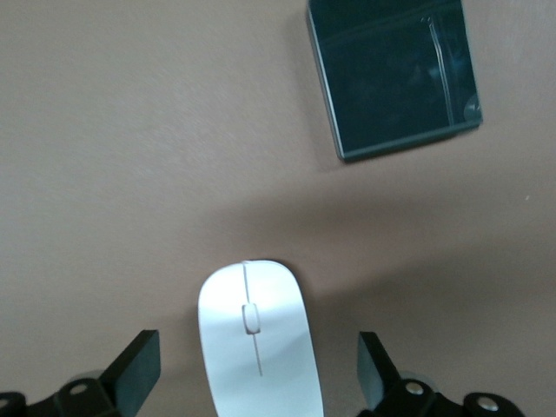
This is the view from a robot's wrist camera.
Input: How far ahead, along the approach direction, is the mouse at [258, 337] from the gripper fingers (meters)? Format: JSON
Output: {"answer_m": 0.014}
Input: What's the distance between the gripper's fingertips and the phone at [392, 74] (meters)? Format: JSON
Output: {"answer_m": 0.149}
